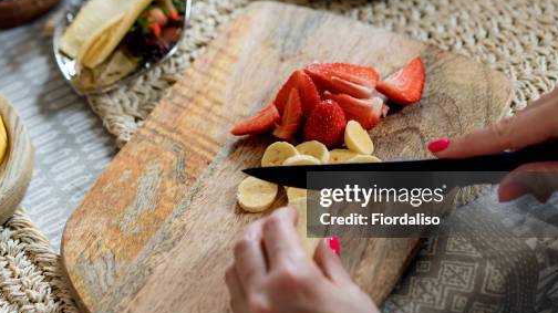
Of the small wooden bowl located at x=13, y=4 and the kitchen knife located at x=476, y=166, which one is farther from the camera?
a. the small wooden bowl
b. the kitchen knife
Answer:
a. the small wooden bowl
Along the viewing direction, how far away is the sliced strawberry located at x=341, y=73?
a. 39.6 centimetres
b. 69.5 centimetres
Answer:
b. 69.5 centimetres
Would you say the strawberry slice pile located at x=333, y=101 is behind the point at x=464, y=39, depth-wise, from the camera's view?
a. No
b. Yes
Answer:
a. No
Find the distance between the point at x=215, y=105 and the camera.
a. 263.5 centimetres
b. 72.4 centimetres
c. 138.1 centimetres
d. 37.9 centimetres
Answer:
b. 72.4 centimetres
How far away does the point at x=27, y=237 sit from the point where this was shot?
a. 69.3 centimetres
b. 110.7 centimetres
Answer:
a. 69.3 centimetres
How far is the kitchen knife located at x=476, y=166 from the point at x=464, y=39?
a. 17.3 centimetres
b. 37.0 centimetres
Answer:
a. 17.3 centimetres
